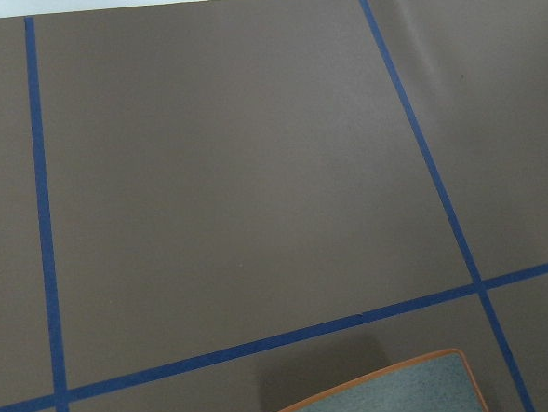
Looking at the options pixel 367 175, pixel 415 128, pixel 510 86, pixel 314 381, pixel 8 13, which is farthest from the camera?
pixel 8 13

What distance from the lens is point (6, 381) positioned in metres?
0.35

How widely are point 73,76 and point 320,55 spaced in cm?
28.0

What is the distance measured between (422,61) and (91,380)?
1.653 feet

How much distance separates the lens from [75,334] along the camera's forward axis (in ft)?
1.23

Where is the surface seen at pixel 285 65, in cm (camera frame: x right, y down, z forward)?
(1.3, -16.4, 50.5)

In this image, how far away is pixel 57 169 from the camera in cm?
42.1

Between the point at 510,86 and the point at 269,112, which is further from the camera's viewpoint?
the point at 510,86

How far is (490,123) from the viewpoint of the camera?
1.711 feet

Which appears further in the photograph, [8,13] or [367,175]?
[8,13]

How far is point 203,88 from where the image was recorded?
0.48 meters

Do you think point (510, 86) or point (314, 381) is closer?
point (314, 381)

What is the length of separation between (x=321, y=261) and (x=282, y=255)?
0.04m

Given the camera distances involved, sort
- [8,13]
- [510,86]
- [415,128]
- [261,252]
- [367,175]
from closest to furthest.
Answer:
[261,252] → [367,175] → [415,128] → [510,86] → [8,13]

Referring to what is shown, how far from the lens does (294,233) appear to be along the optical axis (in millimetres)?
435

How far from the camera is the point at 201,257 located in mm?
413

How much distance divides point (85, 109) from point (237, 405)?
12.85 inches

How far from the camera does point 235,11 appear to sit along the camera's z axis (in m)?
0.52

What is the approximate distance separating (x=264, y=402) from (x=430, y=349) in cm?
16.6

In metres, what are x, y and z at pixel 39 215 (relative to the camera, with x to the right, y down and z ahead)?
(-0.219, 0.009, 0.403)

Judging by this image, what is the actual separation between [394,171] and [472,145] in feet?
0.36

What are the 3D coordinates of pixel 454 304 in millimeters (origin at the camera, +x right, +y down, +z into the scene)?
(182, 99, 436)

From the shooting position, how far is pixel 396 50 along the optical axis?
21.20 inches
